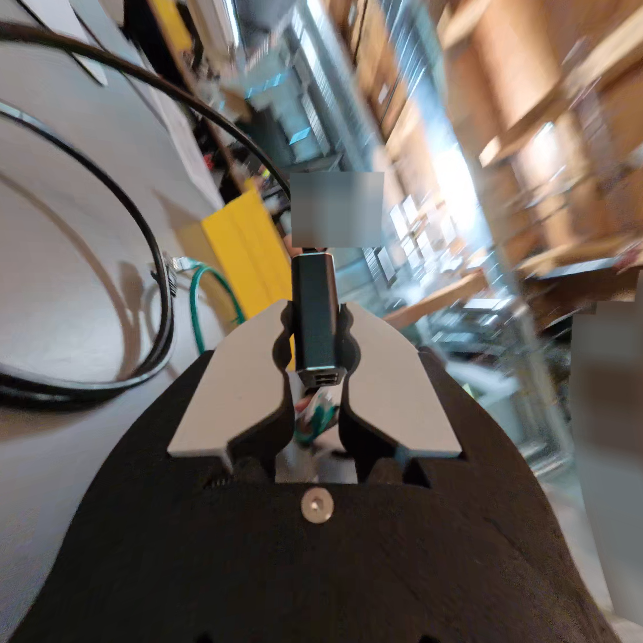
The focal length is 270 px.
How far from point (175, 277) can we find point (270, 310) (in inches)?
6.82

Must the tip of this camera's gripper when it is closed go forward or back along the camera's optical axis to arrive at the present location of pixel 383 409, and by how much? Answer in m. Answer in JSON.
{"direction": "back", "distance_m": 0.072}

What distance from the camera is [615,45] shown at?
5.161 ft

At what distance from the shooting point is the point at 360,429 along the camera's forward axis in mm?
69

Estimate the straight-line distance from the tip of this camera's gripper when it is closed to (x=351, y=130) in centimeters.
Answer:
588.7

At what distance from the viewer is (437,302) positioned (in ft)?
10.233

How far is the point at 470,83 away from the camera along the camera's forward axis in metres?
2.955

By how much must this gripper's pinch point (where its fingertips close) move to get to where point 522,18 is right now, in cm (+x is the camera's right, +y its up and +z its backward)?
(170.0, 254.9, -213.4)

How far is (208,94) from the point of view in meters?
2.412

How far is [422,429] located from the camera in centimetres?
6.7

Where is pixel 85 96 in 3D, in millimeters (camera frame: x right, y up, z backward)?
(-208, 199, -238)

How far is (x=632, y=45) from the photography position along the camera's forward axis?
151.3 cm

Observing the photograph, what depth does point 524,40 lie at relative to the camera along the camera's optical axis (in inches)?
91.87

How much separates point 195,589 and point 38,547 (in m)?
0.080

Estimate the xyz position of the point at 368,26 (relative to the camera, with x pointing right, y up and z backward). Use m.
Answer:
(0.686, 4.265, -3.907)

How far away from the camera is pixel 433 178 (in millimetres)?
4257

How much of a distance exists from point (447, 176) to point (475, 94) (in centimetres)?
116.9

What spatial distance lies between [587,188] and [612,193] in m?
0.197

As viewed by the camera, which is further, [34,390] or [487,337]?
[487,337]

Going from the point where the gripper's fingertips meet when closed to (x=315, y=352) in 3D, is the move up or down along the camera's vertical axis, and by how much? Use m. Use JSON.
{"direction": "down", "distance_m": 0.023}

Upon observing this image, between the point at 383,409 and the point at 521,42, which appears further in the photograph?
the point at 521,42

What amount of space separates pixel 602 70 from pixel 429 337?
333.7cm

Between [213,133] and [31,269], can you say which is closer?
[31,269]

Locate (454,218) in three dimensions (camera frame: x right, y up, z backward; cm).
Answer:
(145.9, 112.2, -294.8)

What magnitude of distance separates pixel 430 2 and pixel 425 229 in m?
2.793

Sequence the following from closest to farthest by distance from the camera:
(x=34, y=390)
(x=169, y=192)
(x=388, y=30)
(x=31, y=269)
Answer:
(x=34, y=390), (x=31, y=269), (x=169, y=192), (x=388, y=30)

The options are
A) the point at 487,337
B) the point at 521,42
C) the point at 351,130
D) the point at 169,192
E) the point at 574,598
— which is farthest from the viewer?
the point at 351,130
